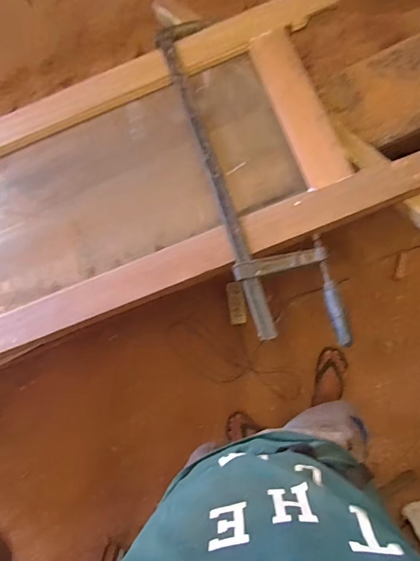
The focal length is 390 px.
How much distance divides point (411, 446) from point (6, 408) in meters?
1.512

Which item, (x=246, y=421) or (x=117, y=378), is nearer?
(x=246, y=421)

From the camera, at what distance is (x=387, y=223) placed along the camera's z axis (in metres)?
1.367

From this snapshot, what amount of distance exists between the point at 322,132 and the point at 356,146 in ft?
0.234

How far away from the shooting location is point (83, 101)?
902mm

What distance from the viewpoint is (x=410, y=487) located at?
128.8 cm

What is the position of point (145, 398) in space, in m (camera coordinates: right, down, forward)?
(-0.248, 0.465, 1.512)

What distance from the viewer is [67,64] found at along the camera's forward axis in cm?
115.1

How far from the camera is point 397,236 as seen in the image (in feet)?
4.545

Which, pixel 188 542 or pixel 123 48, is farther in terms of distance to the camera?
pixel 123 48

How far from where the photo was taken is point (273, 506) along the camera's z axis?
34.1cm

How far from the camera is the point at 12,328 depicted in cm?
76.6

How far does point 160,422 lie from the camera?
1.492 metres

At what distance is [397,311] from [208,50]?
106.1cm

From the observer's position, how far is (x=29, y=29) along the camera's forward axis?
1174 mm

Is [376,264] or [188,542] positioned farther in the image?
[376,264]

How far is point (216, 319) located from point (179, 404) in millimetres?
360

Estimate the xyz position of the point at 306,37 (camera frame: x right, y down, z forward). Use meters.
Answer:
(0.274, -0.674, 1.149)

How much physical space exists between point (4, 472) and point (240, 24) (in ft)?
5.379

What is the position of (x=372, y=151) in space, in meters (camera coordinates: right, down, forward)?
(0.303, -0.237, 0.734)

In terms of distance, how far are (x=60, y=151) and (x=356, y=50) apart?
83.6 cm

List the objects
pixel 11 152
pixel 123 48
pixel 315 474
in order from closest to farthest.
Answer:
1. pixel 315 474
2. pixel 11 152
3. pixel 123 48

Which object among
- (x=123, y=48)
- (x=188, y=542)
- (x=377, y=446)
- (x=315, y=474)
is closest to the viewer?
(x=188, y=542)
